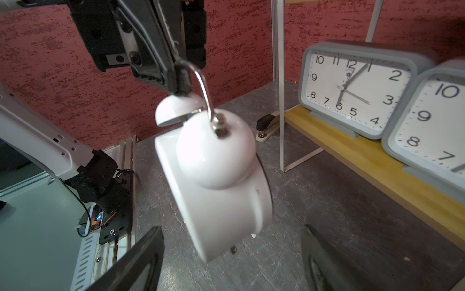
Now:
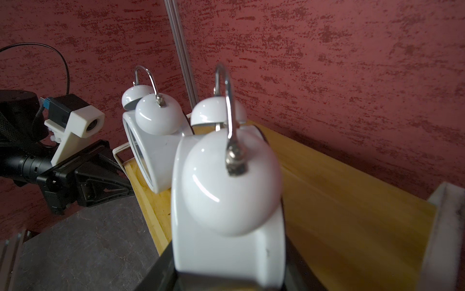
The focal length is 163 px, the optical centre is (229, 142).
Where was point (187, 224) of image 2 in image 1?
moved
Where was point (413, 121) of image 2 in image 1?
out of view
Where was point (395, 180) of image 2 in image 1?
out of view
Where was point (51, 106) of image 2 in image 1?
moved
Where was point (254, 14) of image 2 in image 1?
out of view
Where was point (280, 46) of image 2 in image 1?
out of view
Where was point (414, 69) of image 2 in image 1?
out of view
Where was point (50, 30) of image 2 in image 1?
out of view
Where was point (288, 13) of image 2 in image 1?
out of view
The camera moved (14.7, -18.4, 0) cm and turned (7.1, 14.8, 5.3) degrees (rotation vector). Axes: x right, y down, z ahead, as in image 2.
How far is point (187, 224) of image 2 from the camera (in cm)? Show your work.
In image 1: it moved, so can't triangulate
Estimated depth ~ 6.3 cm
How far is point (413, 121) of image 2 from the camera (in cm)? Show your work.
In image 1: out of view, so can't triangulate
Estimated depth ~ 25.2 cm
